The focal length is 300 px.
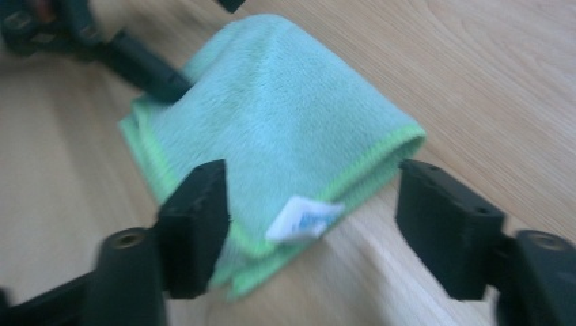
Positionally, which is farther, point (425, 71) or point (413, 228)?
point (425, 71)

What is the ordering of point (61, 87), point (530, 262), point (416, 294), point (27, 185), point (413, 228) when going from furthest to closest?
point (61, 87), point (27, 185), point (416, 294), point (413, 228), point (530, 262)

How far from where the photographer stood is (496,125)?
163 mm

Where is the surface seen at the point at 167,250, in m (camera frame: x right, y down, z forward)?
(-0.027, 0.020, 0.067)

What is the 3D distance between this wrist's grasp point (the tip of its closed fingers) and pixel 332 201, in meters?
0.015

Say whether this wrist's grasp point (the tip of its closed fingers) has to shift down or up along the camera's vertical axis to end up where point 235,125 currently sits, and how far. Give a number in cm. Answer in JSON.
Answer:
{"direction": "up", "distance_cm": 2.6}

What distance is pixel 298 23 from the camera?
22.2 cm

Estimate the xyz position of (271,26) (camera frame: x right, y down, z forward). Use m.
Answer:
(-0.009, -0.080, 0.172)

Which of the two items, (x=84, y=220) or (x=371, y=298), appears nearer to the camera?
(x=371, y=298)

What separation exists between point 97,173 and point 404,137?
16.7 cm

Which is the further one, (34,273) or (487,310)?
(34,273)

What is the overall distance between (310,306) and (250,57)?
0.130 metres

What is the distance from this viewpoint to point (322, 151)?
0.431ft

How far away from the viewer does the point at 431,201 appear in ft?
0.264

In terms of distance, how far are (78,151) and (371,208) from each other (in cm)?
17.6

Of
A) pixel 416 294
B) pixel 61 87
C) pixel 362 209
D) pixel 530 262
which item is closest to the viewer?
pixel 530 262

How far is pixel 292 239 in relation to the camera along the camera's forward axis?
0.108 metres

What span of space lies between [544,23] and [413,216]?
20.5 centimetres

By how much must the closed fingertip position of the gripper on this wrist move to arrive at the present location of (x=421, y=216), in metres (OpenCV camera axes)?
(0.030, 0.007, -0.027)

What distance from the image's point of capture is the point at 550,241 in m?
0.063

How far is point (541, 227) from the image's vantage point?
134 millimetres

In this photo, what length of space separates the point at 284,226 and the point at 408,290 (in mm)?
65

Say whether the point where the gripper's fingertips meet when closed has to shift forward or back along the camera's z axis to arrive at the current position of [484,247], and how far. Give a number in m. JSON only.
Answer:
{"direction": "back", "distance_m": 0.045}

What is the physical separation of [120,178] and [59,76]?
4.50 inches

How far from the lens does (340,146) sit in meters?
0.135

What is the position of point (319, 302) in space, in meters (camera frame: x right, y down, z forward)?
(0.014, 0.060, 0.127)

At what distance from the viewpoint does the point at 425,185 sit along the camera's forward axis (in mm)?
83
